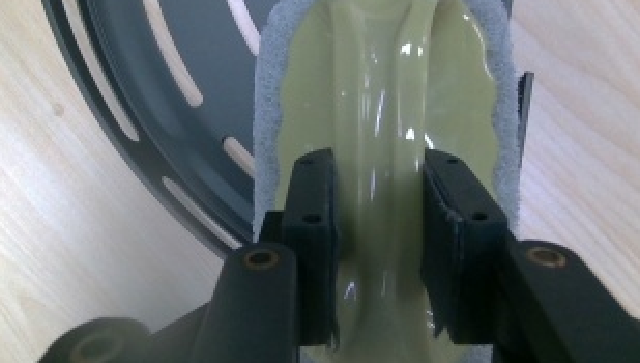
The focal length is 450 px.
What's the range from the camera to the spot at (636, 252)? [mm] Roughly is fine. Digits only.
222
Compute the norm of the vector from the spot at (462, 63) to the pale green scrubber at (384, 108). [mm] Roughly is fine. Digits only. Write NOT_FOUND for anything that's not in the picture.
36
